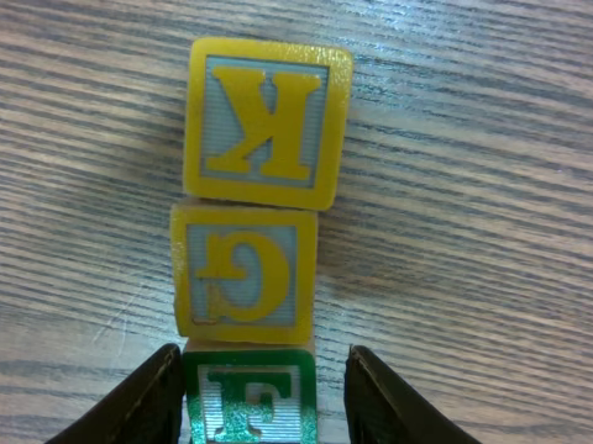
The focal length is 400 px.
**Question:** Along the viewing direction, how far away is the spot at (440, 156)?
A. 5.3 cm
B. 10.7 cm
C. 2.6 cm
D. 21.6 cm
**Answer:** B. 10.7 cm

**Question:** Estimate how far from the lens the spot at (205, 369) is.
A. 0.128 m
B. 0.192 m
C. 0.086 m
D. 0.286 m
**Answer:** C. 0.086 m

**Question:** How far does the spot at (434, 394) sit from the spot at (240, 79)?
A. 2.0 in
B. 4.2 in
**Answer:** B. 4.2 in

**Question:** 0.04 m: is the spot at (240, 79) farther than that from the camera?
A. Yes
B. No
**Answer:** A. Yes

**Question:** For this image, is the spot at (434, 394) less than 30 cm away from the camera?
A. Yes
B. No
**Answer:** A. Yes

